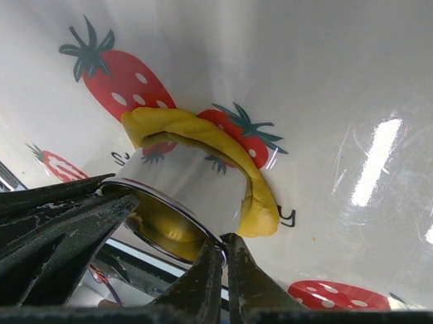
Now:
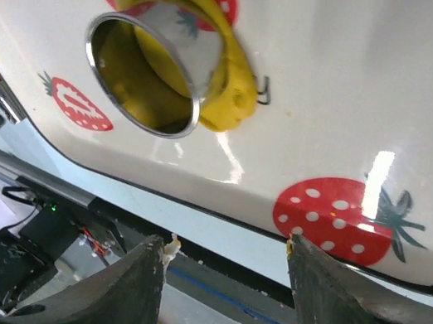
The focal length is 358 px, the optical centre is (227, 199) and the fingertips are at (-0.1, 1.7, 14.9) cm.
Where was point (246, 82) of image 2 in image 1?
[271, 214]
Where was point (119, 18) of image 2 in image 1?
[136, 189]
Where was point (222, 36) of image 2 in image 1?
[247, 176]
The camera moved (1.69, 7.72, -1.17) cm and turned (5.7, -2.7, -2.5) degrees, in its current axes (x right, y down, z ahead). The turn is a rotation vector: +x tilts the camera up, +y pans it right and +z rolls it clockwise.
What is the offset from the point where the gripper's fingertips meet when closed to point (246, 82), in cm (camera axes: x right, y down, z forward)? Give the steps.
Same point in image 1: (271, 214)
Lens distortion: small
Corrected for the turn = (271, 214) rotated by (-5.7, 2.7, 2.5) degrees = (287, 252)
Shift in y = 252 - 82 = 170 px
Pixels from centre = 252 - 199 = 53 px
Depth = (focal length * move down - pixels from centre * move ahead) / shift = (358 * 7.72 - 53 * (-1.17)) / 170 = (2763.76 - (-62.01)) / 170 = 2825.77 / 170 = 16.6 cm
Right of the camera = (x - centre x) * depth / focal length = (246 - 227) * 16.6 / 358 = 0.9 cm
Down from the camera = (y - centre y) * depth / focal length = (82 - 199) * 16.6 / 358 = -5.4 cm
Offset = (right, down, depth) - fingertips = (0.9, -5.4, 16.6) - (-0.1, 1.7, 14.9) = (1.0, -7.1, 1.7) cm
Would closing now pinch that exact spot? no
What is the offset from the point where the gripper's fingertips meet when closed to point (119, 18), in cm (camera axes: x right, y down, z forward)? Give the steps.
Same point in image 1: (136, 189)
Lens distortion: small
Corrected for the turn = (136, 189) rotated by (-5.7, 2.7, 2.5) degrees = (153, 221)
Shift in y = 221 - 18 = 203 px
Pixels from centre = 221 - 199 = 22 px
Depth = (focal length * move down - pixels from centre * move ahead) / shift = (358 * 7.72 - 22 * (-1.17)) / 203 = (2763.76 - (-25.74)) / 203 = 2789.5 / 203 = 13.7 cm
Right of the camera = (x - centre x) * depth / focal length = (119 - 227) * 13.7 / 358 = -4.1 cm
Down from the camera = (y - centre y) * depth / focal length = (18 - 199) * 13.7 / 358 = -6.9 cm
Offset = (right, down, depth) - fingertips = (-4.1, -6.9, 13.7) - (-0.1, 1.7, 14.9) = (-4.0, -8.6, -1.2) cm
Would closing now pinch that exact spot? no
